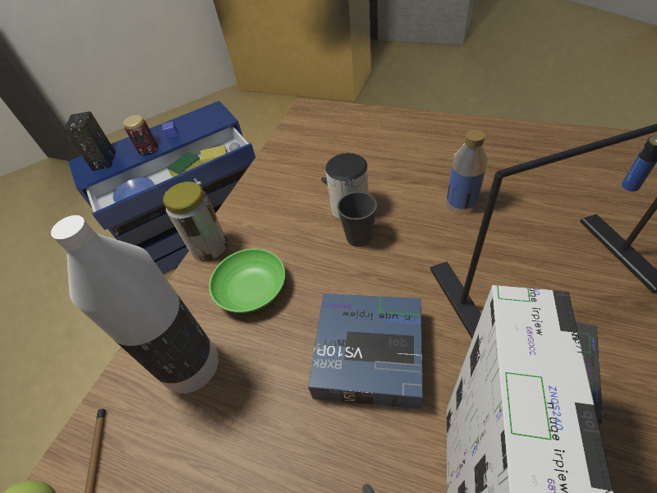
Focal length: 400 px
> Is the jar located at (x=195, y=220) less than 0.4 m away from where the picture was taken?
no
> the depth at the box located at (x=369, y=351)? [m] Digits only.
0.548
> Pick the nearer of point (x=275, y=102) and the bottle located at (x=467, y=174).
bottle located at (x=467, y=174)
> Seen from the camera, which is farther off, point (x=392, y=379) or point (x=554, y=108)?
point (x=554, y=108)
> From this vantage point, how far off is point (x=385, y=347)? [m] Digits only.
0.549
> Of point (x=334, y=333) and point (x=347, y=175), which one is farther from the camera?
point (x=347, y=175)
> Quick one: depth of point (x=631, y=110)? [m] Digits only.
2.025
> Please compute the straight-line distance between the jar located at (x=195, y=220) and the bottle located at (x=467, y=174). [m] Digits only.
0.459
